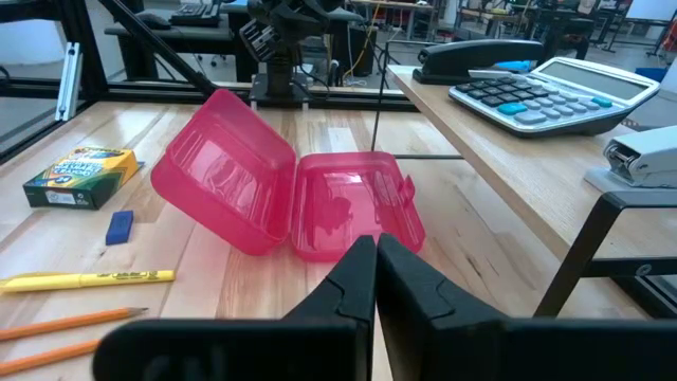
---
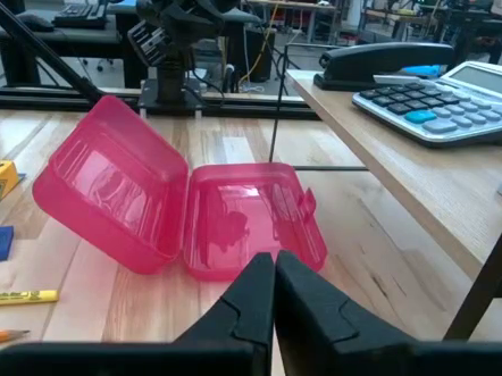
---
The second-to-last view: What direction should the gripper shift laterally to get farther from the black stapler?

left

